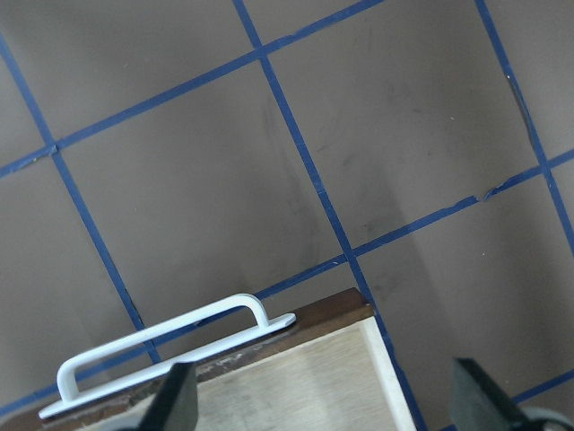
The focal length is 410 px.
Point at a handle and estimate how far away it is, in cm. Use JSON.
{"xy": [70, 394], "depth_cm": 30.4}
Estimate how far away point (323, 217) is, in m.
0.456
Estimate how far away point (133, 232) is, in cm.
45.0
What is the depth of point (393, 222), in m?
0.459
